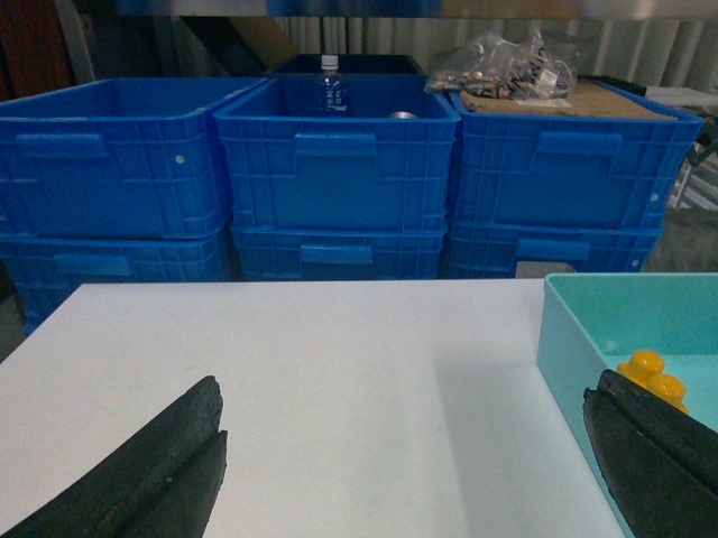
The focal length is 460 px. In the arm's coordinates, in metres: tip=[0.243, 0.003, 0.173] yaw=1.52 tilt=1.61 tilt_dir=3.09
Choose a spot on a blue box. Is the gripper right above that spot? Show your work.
Blue box: pixel (561, 349)
Going straight down, the gripper lands: below the picture
Offset right in the picture: about 0.165 m
Offset up in the picture: about 0.254 m
Picture right, in the arm's axes = (cos(yaw), sin(yaw)) = (cos(1.52), sin(1.52)) = (0.051, 0.999)
Picture up, in the arm's axes = (-sin(yaw), cos(yaw)) = (-0.999, 0.051)
Move = offset right * picture right + offset up * picture up = 0.165 * (0.051, 0.999) + 0.254 * (-0.999, 0.051) = (-0.245, 0.178) m
New position = tip + move = (0.243, 0.003) + (-0.245, 0.178) = (-0.002, 0.181) m
Distance to move = sqrt((-0.245)^2 + 0.178^2) = 0.303 m
Lined up (within 0.02 m)? 0.303 >= 0.02, so no
